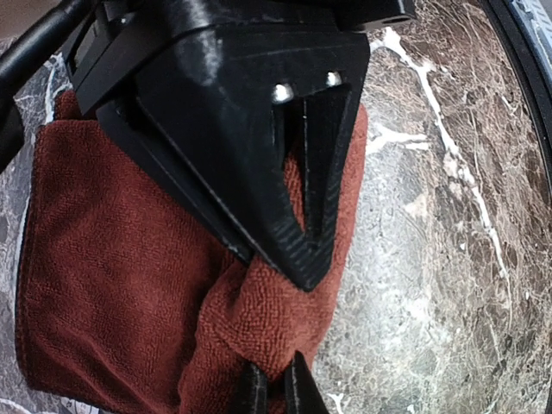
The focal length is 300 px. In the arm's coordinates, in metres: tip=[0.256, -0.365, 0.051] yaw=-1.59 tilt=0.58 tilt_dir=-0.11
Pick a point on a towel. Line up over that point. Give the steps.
Towel: at (142, 318)
Where the gripper would land: (275, 364)
Gap right in the picture ≈ -0.055 m
Gap up in the picture ≈ 0.011 m
Picture right, in the arm's axes = (cos(yaw), sin(yaw)) = (cos(-1.59), sin(-1.59)) = (-0.019, -1.000)
Picture up, in the arm's axes = (-sin(yaw), cos(yaw)) = (1.000, -0.019)
Move = gap right · picture right + gap up · picture up = -0.055 · (-0.019, -1.000) + 0.011 · (1.000, -0.019) = (0.012, 0.055) m
Target = tip + move = (0.256, -0.365) + (0.012, 0.055) = (0.268, -0.310) m
Distance to move = √(0.012² + 0.055²) = 0.056 m
Lined up already (within 0.02 m)? 0.056 ≥ 0.02, so no
